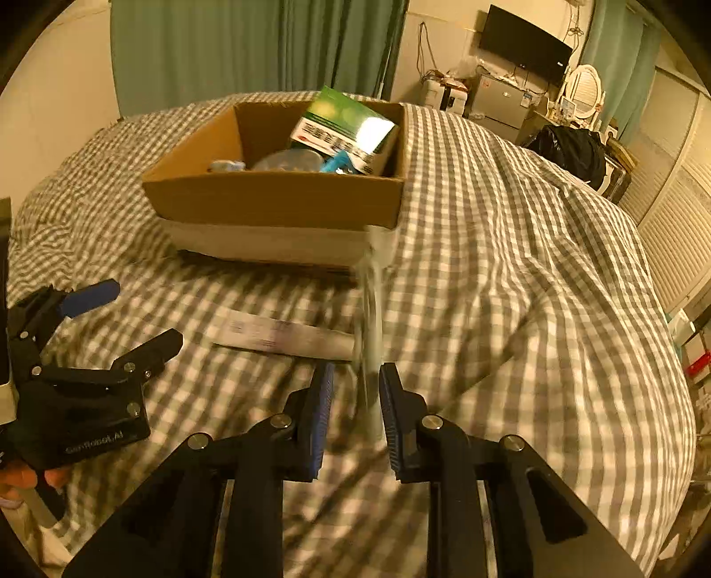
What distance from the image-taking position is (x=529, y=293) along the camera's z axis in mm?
227

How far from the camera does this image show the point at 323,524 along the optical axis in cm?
12.7

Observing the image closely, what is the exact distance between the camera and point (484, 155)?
400 mm

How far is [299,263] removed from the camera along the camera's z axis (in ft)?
0.743

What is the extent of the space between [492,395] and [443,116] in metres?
0.563

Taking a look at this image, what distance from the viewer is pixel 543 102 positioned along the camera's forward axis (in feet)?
4.283

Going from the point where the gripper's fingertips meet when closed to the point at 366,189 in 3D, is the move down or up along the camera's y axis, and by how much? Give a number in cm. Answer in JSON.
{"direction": "up", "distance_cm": 10.4}

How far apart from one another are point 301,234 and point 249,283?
0.078 metres

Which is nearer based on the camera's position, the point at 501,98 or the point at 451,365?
the point at 451,365

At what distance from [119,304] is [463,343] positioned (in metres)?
0.316

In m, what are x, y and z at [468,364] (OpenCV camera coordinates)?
(0.081, 0.047, 0.182)

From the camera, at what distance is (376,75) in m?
1.634

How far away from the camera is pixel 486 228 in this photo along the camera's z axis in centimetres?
26.1

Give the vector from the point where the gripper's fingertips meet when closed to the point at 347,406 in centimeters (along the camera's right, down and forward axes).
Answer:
(-0.6, 3.7, 5.0)

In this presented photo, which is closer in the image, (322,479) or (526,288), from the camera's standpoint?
(322,479)

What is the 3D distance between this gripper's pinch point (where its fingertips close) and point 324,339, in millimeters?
81

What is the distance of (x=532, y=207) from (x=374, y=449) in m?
0.397

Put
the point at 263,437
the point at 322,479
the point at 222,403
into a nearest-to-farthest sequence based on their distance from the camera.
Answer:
1. the point at 263,437
2. the point at 322,479
3. the point at 222,403

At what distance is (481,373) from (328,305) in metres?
0.133

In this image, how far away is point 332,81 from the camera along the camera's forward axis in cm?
172.3

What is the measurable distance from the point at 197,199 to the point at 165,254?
123 mm

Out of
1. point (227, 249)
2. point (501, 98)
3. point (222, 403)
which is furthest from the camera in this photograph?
point (501, 98)

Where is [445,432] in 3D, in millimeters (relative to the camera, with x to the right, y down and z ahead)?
(26, 39, 70)

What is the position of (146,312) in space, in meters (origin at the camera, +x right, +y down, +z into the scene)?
(-0.189, 0.012, 0.196)

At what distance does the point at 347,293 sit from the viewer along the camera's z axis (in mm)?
237

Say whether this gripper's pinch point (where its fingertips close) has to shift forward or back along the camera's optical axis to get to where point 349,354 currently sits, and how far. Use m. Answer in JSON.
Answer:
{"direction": "forward", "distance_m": 0.072}
